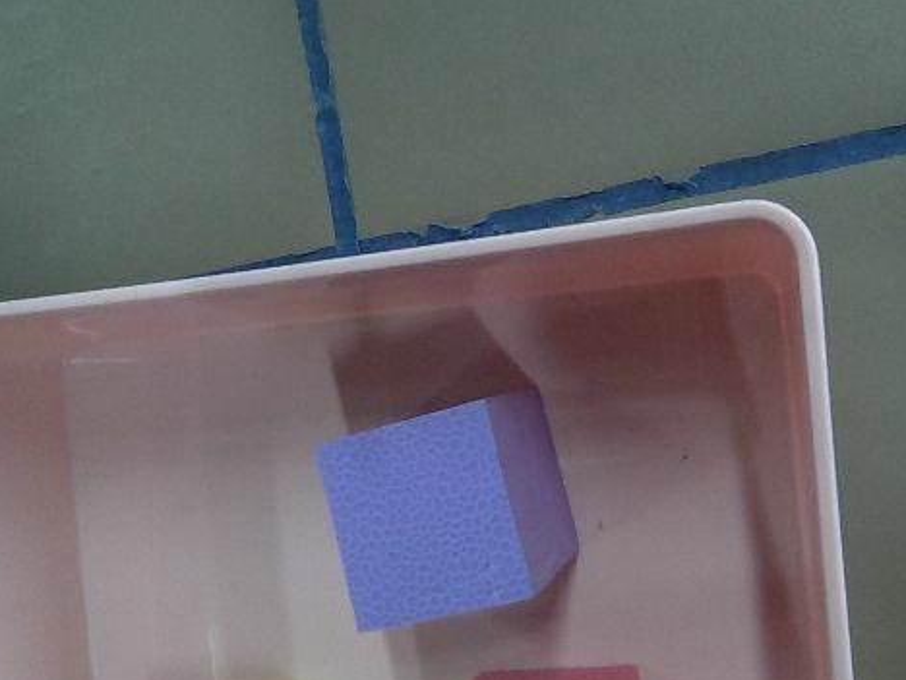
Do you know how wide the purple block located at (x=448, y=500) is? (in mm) 79 millimetres
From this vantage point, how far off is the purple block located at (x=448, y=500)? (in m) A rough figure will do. 0.28 metres
